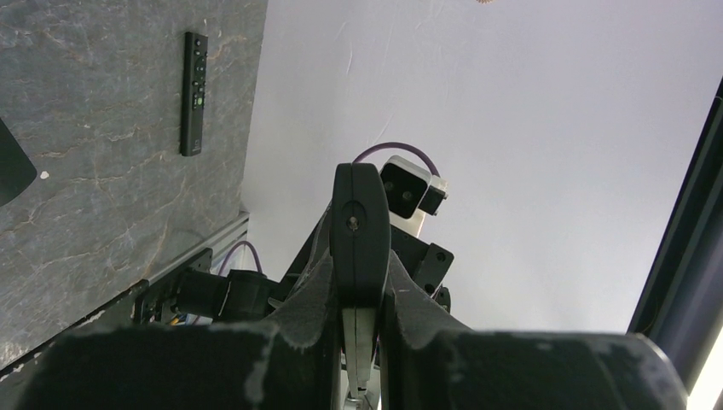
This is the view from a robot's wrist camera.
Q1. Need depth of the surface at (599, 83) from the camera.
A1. 74 cm

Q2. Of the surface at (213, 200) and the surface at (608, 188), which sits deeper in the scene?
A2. The surface at (608, 188)

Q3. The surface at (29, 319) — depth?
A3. 30 cm

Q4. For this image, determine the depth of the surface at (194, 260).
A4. 57 cm

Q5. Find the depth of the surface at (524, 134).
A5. 77 cm

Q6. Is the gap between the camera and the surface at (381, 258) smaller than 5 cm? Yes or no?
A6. No

